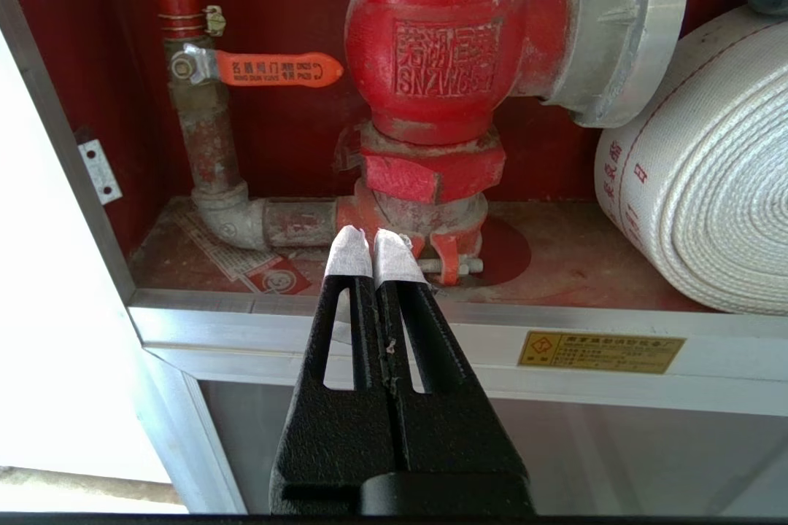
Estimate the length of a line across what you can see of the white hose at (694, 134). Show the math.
Physical span: about 16.6 cm
Opposite edges: (694, 30), (694, 299)
Span in the image = 299 - 30 = 269 px
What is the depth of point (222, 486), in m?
0.49
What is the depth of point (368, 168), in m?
0.30
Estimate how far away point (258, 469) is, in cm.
46.3
